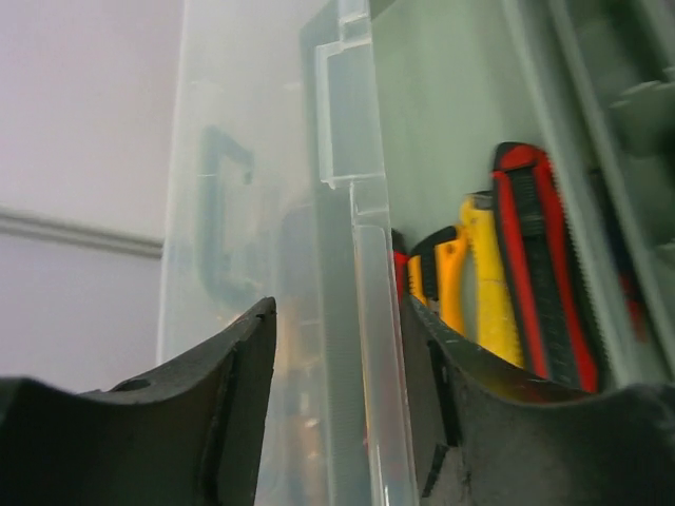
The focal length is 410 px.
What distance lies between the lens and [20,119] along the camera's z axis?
0.48 metres

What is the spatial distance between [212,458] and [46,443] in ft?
0.14

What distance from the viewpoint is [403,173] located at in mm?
361

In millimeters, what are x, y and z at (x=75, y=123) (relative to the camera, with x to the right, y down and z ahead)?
(-327, -159, 498)

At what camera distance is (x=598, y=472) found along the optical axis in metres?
0.04

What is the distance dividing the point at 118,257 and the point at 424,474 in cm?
75.1

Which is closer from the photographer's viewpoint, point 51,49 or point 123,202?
point 51,49

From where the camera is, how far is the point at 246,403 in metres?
0.10

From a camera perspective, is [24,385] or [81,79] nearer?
[24,385]

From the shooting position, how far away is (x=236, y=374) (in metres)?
0.09

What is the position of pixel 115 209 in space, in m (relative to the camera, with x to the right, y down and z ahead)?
(-0.367, -0.072, 0.660)

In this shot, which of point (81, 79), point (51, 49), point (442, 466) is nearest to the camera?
point (442, 466)

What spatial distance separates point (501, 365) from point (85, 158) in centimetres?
62.1

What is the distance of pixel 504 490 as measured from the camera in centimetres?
6.1

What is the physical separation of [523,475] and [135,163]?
0.63 metres

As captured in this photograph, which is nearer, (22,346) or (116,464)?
(116,464)

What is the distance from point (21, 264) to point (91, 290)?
0.332 ft

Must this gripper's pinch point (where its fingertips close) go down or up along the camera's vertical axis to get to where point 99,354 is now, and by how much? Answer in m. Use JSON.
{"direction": "down", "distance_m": 0.138}

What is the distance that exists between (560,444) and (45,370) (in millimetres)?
719

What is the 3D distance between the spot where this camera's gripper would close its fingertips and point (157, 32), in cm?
40.7

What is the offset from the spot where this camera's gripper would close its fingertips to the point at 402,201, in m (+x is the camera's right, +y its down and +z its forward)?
(0.052, -0.065, 0.207)

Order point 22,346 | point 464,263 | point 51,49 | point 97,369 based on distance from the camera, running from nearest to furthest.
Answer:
point 464,263, point 51,49, point 22,346, point 97,369

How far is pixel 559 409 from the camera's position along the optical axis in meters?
0.04

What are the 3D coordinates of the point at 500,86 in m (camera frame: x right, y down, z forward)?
(0.117, -0.125, 0.306)

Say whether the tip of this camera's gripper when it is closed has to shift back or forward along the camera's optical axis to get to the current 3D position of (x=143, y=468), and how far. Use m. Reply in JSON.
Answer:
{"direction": "back", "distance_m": 0.093}

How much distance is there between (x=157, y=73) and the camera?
1.501 feet

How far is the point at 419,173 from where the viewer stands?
348 mm
